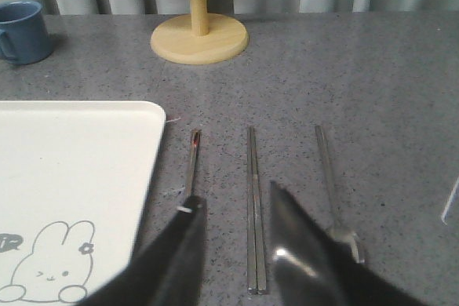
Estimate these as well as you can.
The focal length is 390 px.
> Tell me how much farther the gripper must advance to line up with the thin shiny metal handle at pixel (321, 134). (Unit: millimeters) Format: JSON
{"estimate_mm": 289}
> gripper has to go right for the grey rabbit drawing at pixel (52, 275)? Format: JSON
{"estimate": false}
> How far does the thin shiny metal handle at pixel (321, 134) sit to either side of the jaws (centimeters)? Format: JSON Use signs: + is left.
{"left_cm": -9.1}
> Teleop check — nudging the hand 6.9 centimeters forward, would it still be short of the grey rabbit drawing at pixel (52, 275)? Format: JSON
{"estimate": true}
